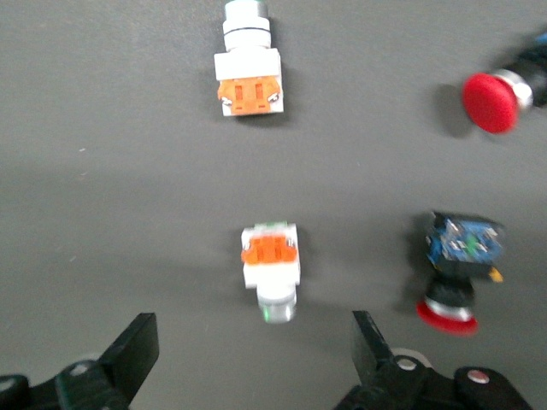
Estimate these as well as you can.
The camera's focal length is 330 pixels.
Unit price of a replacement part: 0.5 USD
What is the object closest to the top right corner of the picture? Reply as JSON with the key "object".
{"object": "red push button"}

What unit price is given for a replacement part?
The unit price given is 0.5 USD.

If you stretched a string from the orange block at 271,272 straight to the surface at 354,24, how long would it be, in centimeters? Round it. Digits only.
16

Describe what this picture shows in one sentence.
Four push-button or switch parts, two white with orange pieces and two black with red caps, lie on a grey surface, with black gripper fingers at the bottom edge.

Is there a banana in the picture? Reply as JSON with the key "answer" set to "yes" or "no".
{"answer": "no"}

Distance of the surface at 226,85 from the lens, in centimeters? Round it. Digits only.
19

